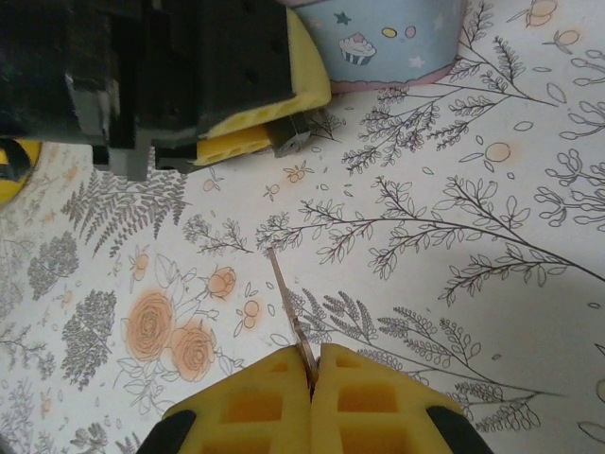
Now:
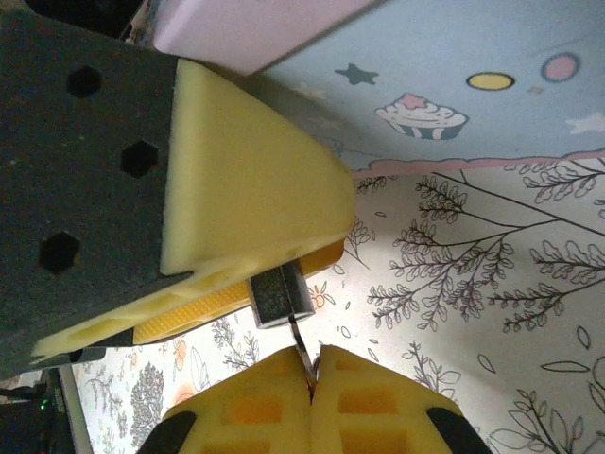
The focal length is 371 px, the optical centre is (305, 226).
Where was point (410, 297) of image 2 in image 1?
[374, 150]
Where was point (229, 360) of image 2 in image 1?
[205, 248]
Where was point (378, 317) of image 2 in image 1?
[351, 169]
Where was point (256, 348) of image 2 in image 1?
[237, 228]
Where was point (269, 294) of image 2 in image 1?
moved
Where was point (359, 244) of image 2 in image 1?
[333, 130]
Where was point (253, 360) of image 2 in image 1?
[234, 238]
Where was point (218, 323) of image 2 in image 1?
[191, 223]
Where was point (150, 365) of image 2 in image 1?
[95, 292]
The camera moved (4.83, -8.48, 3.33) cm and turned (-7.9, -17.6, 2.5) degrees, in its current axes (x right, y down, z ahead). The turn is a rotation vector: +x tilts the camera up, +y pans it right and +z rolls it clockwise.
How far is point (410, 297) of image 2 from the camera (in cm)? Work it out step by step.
Match in image 1: (374, 150)
Lens distortion: small
Corrected for the turn = (374, 150) rotated by (7.9, 17.6, -2.5) degrees = (504, 76)
Disparity in y = 76 - 297 = -221 px
Pixels from centre = 76 - 226 = -150 px
Depth = (focal length × move down - pixels from centre × move ahead) / disparity = (371 × (-8.48) - (-150) × 3.33) / (-221) = (-3146.08 - (-499.5)) / (-221) = -2646.58 / (-221) = 12.0 cm
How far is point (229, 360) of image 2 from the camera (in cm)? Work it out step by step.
Match in image 1: (205, 248)
Lens distortion: small
Corrected for the turn = (205, 248) rotated by (7.9, 17.6, -2.5) degrees = (321, 198)
Disparity in y = 198 - 360 = -162 px
Pixels from centre = 198 - 226 = -28 px
Depth = (focal length × move down - pixels from centre × move ahead) / disparity = (371 × (-8.48) - (-28) × 3.33) / (-162) = (-3146.08 - (-93.24)) / (-162) = -3052.84 / (-162) = 18.8 cm
